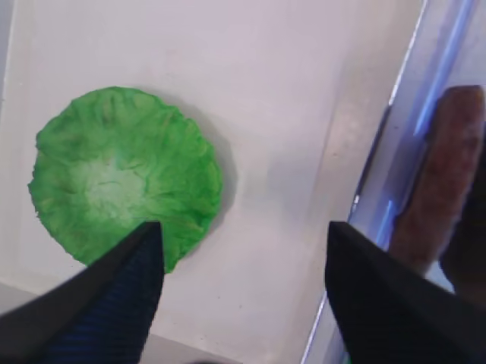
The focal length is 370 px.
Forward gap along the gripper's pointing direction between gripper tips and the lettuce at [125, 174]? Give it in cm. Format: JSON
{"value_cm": 10}

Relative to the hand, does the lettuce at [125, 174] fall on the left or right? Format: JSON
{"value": "left"}

